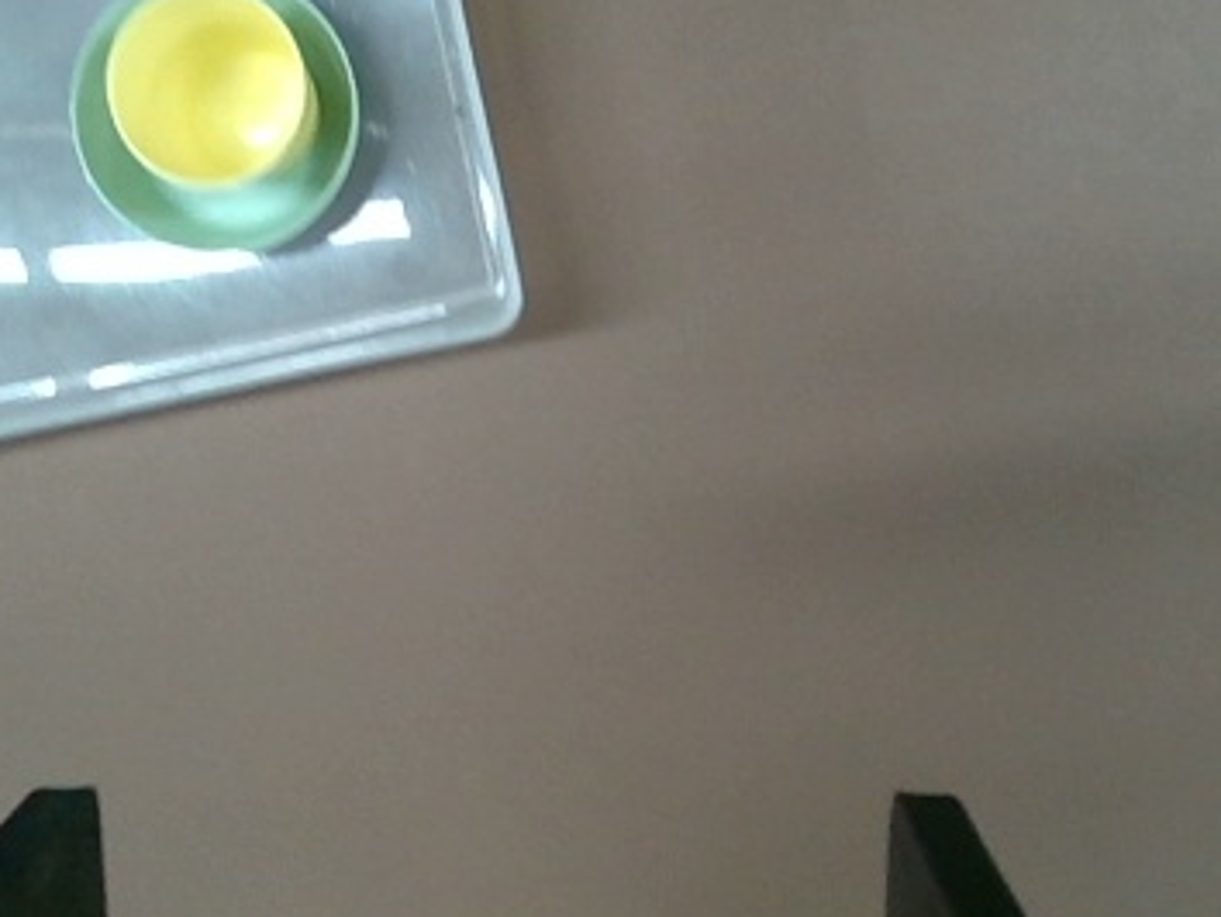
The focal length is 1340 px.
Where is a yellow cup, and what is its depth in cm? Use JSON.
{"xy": [212, 98], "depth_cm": 53.5}
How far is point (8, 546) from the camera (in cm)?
60.9
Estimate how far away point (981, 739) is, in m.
0.613
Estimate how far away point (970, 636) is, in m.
0.610
